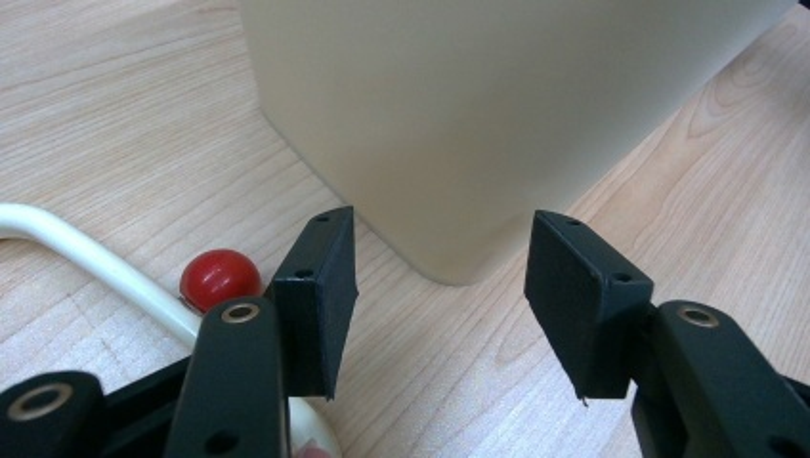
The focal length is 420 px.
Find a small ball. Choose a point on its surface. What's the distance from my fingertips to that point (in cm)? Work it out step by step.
Where the fingertips would meet: at (440, 256), depth ≈ 11.4 cm
Small ball: at (222, 277), depth ≈ 13.2 cm
Ahead = object depth − fingertip depth = 13.2 − 11.4 = 1.8 cm
Right of the fingertips ≈ -6.8 cm
Down from the fingertips ≈ 0.8 cm
Total distance = √(ahead² + right² + down²) = √(1.8² + (-6.8)² + 0.8²) = 7.1 cm
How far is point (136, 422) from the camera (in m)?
0.060
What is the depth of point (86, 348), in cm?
13.5
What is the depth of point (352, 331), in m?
0.153
